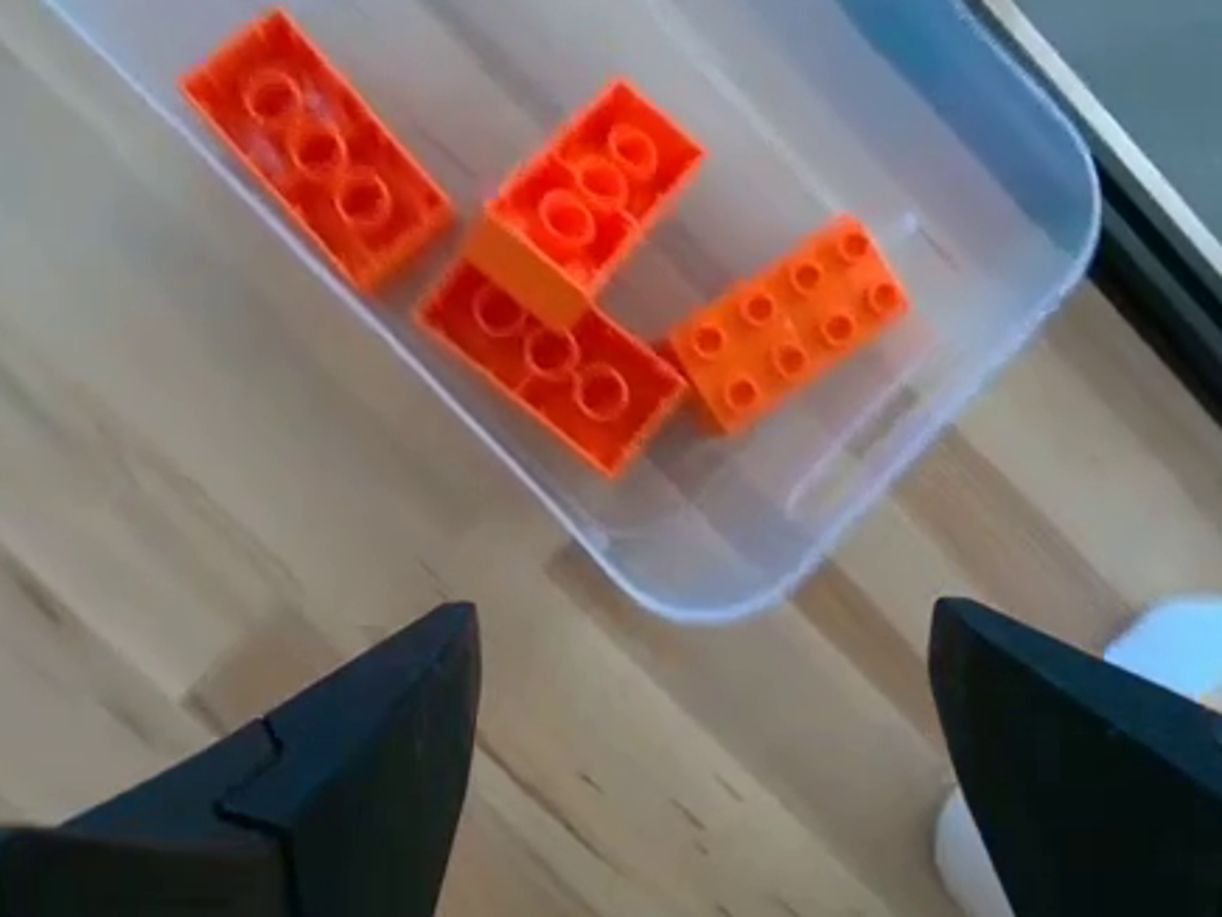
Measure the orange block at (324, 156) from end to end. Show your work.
Actual size ≈ 6.7 cm
Endpoints: (226, 45), (413, 257)
Size in the image = sqrt((413 - 226)^2 + (257 - 45)^2) = 283 px
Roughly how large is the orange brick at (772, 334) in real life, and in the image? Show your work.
Actual size ≈ 6.6 cm
Endpoints: (692, 388), (884, 261)
Size in the image = sqrt((884 - 692)^2 + (388 - 261)^2) = 230 px
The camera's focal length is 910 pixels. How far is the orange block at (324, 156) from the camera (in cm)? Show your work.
Depth = focal length * actual size / size in the image = 910 * 6.7 / 283 = 21.5 cm
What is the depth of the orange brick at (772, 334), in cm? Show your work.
Depth = focal length * actual size / size in the image = 910 * 6.6 / 230 = 26.1 cm
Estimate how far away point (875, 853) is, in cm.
27.1
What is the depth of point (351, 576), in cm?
24.8
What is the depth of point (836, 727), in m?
0.271
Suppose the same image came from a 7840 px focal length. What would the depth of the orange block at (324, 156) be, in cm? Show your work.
Depth = focal length * actual size / size in the image = 7840 * 6.7 / 283 = 185.6 cm
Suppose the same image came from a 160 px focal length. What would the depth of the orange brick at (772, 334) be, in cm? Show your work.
Depth = focal length * actual size / size in the image = 160 * 6.6 / 230 = 4.6 cm
